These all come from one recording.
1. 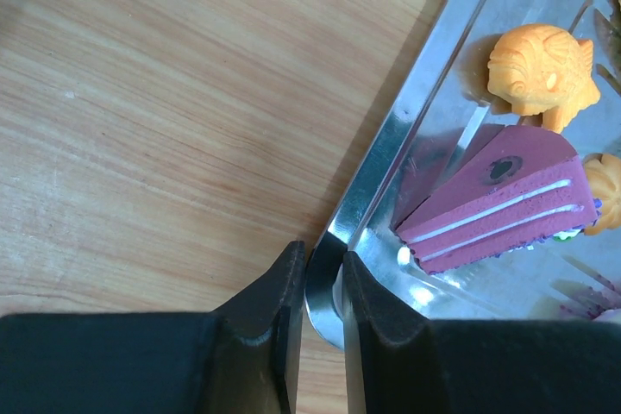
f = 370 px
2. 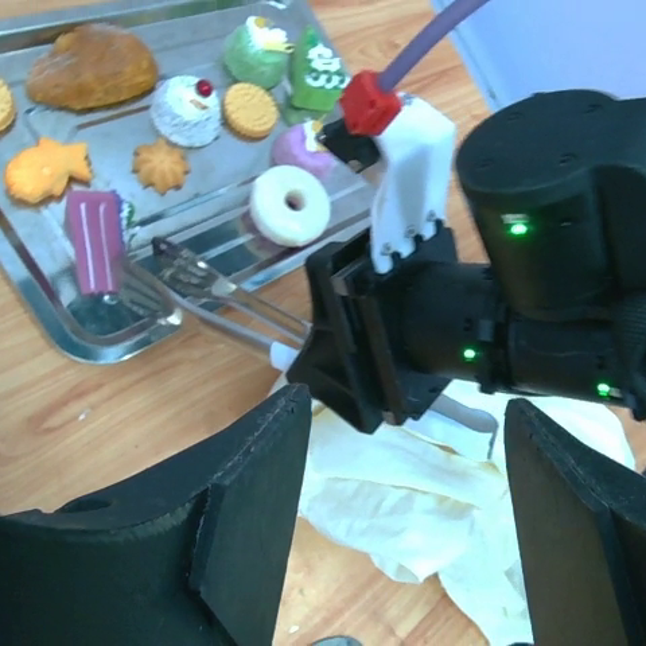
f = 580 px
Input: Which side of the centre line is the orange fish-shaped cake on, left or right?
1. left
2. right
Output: 1
